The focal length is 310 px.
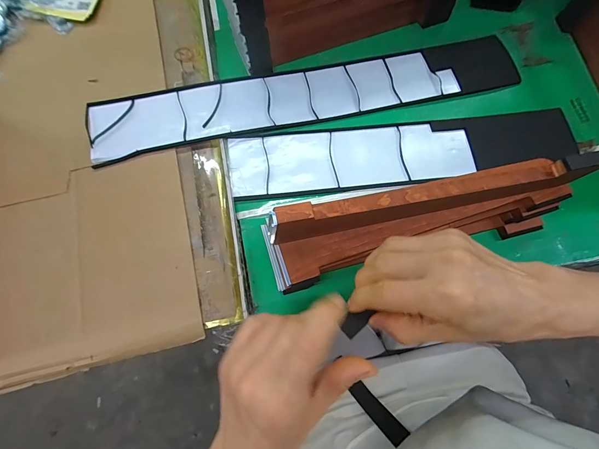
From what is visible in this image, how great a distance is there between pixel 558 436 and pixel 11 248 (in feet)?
1.925

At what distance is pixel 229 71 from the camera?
21.20 inches

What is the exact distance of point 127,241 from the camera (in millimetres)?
396

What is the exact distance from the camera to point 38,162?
41.9 cm

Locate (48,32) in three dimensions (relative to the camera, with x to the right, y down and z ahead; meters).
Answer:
(-0.396, -0.303, 0.482)

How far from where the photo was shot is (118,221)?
402 mm

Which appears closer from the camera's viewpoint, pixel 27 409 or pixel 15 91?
pixel 15 91

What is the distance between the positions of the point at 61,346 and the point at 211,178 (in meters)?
0.265

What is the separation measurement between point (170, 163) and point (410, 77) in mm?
383

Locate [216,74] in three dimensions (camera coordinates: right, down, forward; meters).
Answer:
(-0.128, -0.232, 0.471)

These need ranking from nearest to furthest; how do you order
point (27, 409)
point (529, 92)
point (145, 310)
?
point (145, 310) → point (529, 92) → point (27, 409)

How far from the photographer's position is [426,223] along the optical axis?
1.128ft

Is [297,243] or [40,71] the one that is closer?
[297,243]

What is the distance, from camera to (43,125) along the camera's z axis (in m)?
0.435

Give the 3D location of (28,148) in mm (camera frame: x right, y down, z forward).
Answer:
(-377, -106, 425)

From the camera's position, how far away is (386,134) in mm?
444

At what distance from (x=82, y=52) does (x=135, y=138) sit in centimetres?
19.5

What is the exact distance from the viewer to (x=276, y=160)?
1.419 feet

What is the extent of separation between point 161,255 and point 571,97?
63.8 cm

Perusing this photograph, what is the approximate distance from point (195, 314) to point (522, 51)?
2.117ft

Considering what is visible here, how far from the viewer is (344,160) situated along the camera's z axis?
429 millimetres

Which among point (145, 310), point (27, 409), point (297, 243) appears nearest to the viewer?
point (297, 243)

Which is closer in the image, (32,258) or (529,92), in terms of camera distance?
(32,258)
